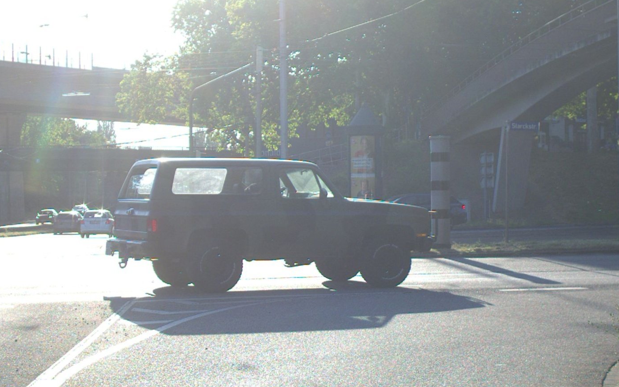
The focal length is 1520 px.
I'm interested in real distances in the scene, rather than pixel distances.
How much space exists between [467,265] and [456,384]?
16517 millimetres

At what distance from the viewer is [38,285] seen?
77.5ft

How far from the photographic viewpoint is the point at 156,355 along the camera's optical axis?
13.8 meters

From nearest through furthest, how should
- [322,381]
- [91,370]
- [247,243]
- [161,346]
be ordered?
[322,381], [91,370], [161,346], [247,243]

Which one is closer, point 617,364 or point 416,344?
point 617,364

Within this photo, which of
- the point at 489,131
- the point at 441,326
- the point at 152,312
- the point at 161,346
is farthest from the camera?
the point at 489,131

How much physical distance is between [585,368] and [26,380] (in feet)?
15.8

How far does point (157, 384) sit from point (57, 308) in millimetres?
7819

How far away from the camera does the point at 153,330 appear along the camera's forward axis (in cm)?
1612

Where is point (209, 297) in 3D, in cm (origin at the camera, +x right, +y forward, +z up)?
(-136, 2082, -142)

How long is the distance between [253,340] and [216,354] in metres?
1.36

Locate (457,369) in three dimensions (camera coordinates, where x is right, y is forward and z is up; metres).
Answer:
(1.27, 13.02, -1.50)

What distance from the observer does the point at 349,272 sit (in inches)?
891

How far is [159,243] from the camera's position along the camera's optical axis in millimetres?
21408

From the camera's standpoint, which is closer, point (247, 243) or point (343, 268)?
point (247, 243)

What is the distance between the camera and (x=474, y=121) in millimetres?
78482

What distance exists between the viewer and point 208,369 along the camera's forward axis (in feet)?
42.0

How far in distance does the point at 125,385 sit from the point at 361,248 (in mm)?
10925

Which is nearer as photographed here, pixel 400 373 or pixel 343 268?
pixel 400 373

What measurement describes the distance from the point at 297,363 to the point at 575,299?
27.7 feet

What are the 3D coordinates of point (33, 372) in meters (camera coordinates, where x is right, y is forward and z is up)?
(-2.30, 12.67, -1.48)

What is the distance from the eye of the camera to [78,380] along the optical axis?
39.6ft

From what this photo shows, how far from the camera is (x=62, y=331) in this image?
53.0ft
